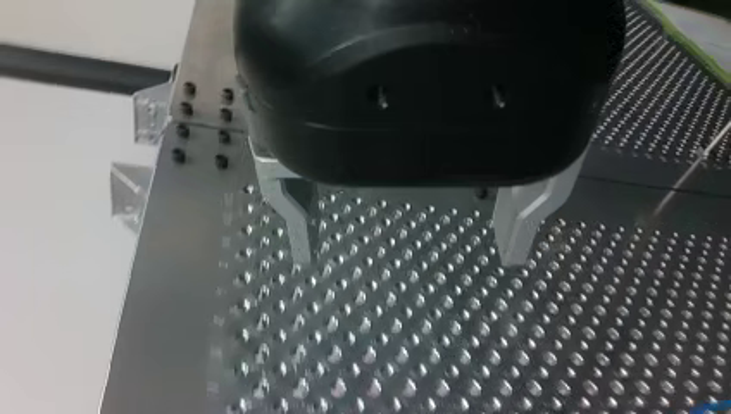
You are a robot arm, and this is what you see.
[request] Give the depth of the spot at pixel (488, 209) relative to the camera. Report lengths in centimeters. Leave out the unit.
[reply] 43.0
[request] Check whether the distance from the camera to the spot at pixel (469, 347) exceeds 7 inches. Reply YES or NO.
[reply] YES
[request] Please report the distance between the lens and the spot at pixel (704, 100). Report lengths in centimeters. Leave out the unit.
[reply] 74.9
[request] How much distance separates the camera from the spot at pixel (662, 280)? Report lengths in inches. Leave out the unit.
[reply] 16.6
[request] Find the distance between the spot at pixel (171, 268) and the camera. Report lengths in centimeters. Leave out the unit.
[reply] 30.8
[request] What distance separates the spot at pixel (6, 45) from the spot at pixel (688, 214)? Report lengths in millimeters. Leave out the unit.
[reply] 647
